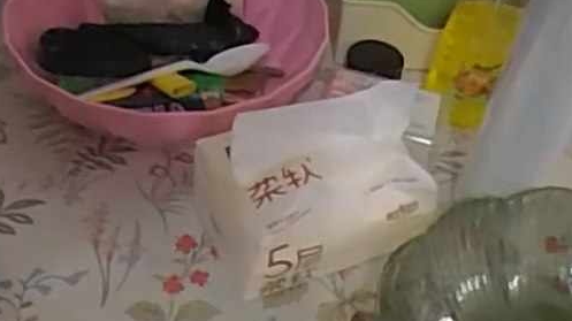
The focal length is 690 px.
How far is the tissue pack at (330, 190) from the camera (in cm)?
41.5
